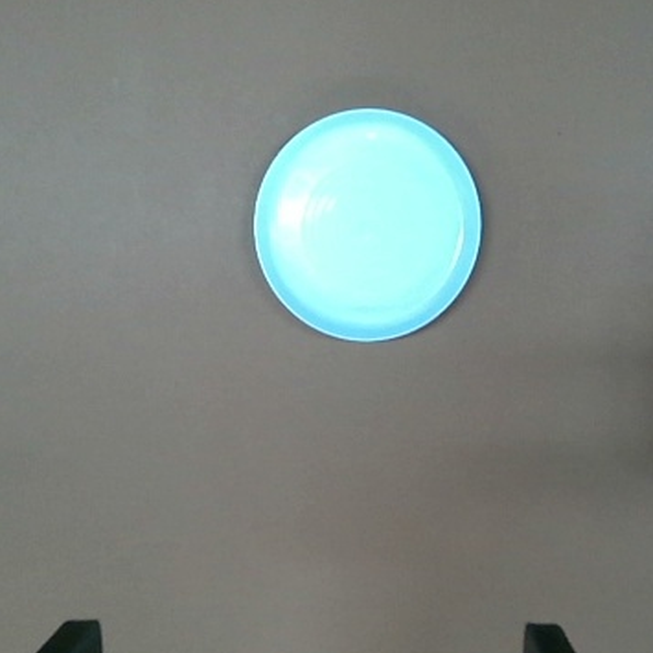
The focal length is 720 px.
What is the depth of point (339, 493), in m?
0.638
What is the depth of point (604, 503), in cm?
62.3
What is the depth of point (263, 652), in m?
0.671
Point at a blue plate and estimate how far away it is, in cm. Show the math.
Pixel: (370, 212)
Opposite edges: (366, 109), (366, 341)
Span in pixels = 341 - 109 = 232 px
True span ≈ 18.5 cm
Depth = focal length × true span / span in pixels = 720 × 18.5 / 232 = 57.4 cm
